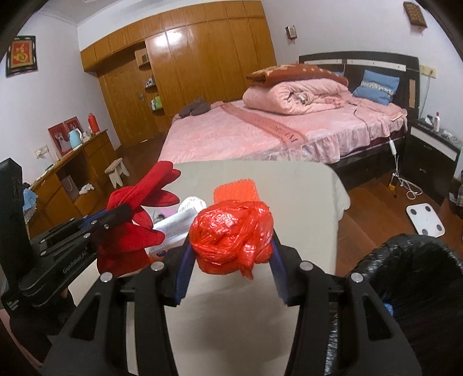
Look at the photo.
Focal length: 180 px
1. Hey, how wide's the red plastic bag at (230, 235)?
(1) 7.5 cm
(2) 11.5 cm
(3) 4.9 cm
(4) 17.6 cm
3
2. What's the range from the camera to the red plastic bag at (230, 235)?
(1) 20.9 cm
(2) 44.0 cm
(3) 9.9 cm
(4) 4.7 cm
3
